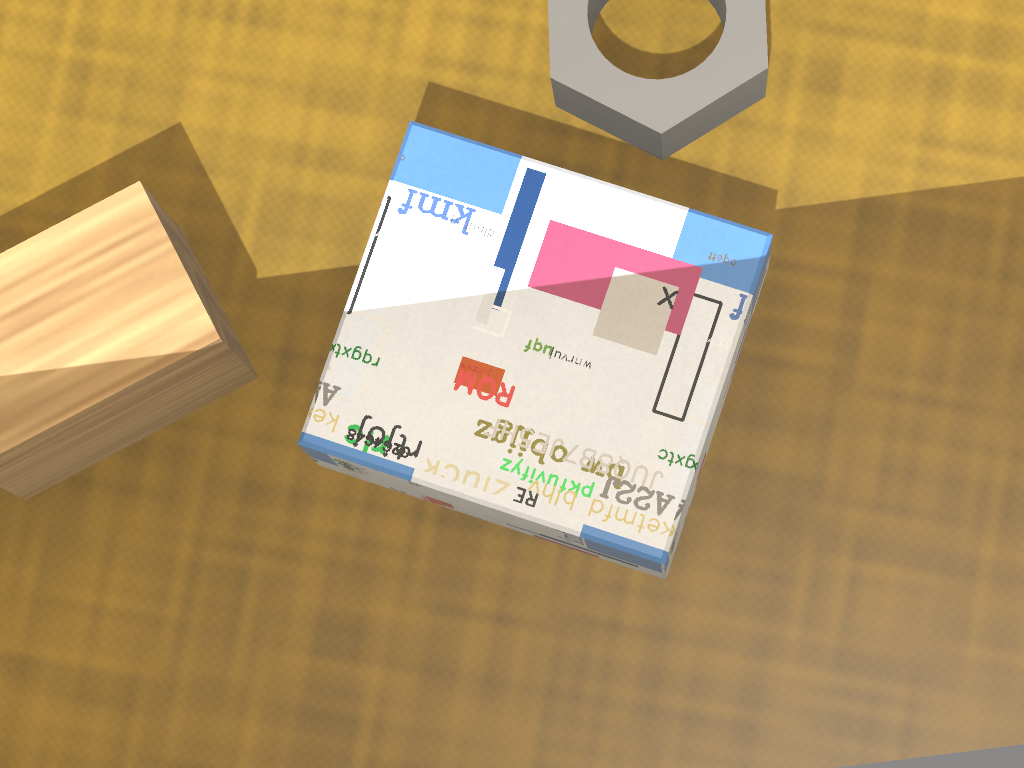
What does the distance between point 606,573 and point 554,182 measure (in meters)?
0.07

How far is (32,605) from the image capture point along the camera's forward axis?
0.51 metres

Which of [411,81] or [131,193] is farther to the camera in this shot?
[411,81]

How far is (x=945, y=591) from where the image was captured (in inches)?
19.65

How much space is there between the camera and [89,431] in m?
0.49

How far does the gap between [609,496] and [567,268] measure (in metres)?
0.04

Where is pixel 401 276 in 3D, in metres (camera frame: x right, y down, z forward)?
(-0.019, -0.018, 0.483)

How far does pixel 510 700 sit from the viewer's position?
0.50 metres

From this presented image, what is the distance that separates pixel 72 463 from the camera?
1.652ft

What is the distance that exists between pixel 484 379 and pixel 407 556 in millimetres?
44

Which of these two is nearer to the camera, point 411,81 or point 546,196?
point 546,196

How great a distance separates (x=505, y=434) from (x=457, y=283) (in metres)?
0.03

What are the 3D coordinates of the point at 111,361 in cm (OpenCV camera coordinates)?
(-6.7, -0.4, 47.2)

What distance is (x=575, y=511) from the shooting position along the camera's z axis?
0.47 meters

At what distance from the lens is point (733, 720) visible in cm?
49.8

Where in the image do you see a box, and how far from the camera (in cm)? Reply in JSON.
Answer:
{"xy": [537, 348], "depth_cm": 48.0}

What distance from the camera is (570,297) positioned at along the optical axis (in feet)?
1.58
